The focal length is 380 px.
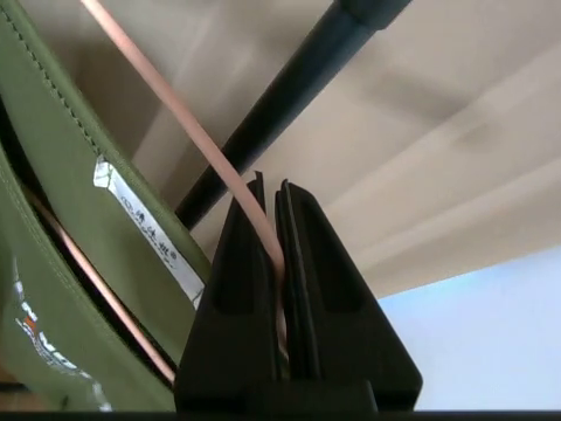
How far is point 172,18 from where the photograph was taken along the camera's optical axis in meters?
0.373

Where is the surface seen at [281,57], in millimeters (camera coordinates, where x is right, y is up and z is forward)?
(1, 168, 420)

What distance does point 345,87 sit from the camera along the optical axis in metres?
0.473

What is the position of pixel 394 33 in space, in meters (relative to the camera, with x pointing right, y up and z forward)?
(0.117, 0.183, 0.402)

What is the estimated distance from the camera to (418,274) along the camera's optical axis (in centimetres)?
99.3

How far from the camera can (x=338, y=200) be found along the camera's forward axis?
0.750m

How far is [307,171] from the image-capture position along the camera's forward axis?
2.153ft

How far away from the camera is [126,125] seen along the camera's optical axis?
55.7 cm

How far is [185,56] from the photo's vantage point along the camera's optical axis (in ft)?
1.355

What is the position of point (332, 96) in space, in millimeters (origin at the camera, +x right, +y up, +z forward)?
(66, 144, 489)

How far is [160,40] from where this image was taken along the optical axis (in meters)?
0.396

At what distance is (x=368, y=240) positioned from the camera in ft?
2.921
